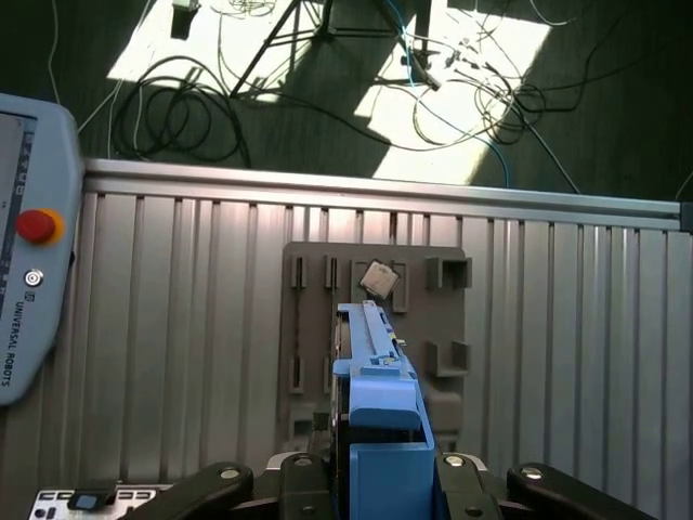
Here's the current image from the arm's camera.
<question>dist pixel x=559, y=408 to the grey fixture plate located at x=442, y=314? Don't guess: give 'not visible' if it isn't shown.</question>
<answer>About 189 millimetres.</answer>
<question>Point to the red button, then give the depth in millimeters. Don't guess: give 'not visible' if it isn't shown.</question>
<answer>x=36, y=226, 389 millimetres</answer>
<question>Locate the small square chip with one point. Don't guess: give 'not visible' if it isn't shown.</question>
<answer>x=378, y=277</answer>
